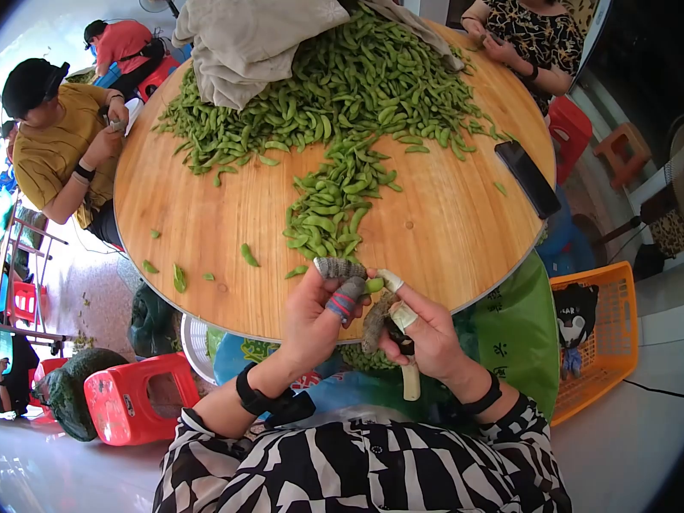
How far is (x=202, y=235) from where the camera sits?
39.4 centimetres

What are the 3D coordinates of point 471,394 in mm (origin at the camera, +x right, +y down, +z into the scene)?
(159, 162, 254)

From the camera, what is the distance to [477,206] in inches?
15.34

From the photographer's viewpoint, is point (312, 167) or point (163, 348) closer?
point (312, 167)

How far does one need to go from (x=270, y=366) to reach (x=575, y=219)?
1551 mm

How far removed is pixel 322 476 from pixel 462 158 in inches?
19.49

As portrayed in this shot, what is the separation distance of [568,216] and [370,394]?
1.266m

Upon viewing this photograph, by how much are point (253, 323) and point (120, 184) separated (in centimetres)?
51.6

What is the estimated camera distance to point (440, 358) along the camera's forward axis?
23.5 cm

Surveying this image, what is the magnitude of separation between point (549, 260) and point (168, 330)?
1.821 meters

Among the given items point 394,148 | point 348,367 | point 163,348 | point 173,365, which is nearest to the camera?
point 394,148

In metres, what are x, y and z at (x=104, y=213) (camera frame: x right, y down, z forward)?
(-0.783, -0.156, 0.596)

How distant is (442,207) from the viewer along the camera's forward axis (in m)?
0.392

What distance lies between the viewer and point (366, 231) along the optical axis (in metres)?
0.385

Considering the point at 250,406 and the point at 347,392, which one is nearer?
the point at 250,406

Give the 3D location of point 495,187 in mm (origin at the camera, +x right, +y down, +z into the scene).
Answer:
(271, -122, 393)

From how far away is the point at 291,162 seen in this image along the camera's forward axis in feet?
1.399

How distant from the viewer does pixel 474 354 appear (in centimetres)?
44.4

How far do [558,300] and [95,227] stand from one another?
81.67 inches

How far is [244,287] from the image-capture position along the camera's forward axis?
0.367m

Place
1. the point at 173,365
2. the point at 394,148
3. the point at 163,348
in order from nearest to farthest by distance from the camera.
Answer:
1. the point at 394,148
2. the point at 173,365
3. the point at 163,348

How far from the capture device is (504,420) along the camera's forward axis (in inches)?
9.82

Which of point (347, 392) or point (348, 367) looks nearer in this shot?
point (347, 392)
